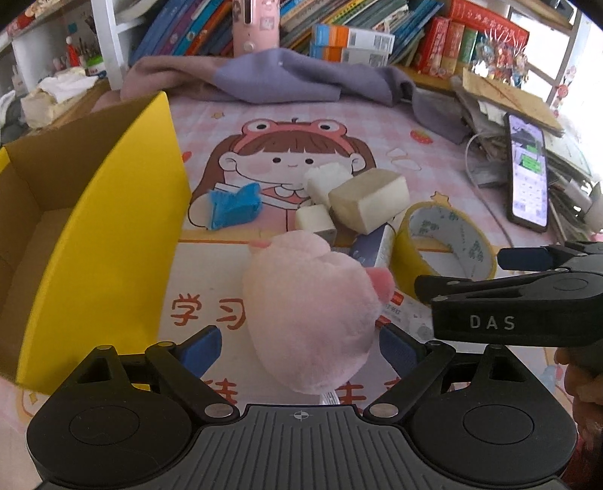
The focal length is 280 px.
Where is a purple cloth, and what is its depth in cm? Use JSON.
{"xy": [286, 79], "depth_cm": 35.7}
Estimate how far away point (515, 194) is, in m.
0.271
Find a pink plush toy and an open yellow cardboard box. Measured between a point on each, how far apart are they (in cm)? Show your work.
Pink plush toy: pixel (309, 313), depth ≈ 12.5 cm
Open yellow cardboard box: pixel (109, 241), depth ≈ 12.7 cm
Offset across the image ≈ 11.4 cm
Depth offset = 12.7 - 12.5 = 0.2 cm
Distance = sqrt(offset across the image^2 + depth offset^2) = sqrt(11.4^2 + 0.2^2) = 11.4 cm
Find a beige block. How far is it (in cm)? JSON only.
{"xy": [368, 204], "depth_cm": 19.5}
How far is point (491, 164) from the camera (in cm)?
30.9
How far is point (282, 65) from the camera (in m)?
0.357
